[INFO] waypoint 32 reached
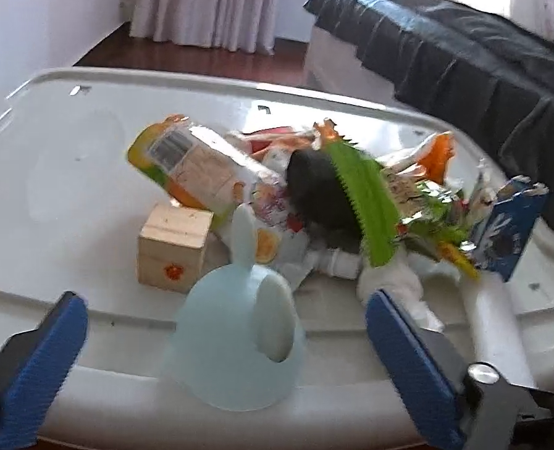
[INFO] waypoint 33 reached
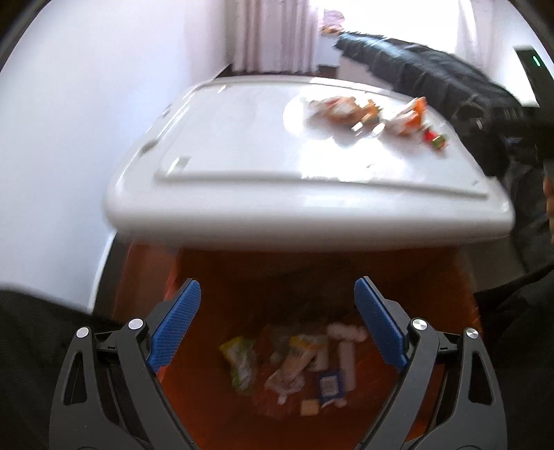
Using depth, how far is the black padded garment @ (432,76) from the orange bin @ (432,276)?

58.1 cm

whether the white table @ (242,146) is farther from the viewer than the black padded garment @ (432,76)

no

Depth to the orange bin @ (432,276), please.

24.9 cm

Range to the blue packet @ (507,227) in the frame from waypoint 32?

25.0 cm

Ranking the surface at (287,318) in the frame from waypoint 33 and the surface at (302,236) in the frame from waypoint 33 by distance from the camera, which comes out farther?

the surface at (287,318) in the frame from waypoint 33

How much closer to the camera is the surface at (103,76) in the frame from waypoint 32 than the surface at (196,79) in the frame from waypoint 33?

55.4 cm

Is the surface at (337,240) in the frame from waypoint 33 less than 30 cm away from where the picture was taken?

yes

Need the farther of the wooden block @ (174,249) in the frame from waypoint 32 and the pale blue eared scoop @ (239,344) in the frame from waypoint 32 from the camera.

the wooden block

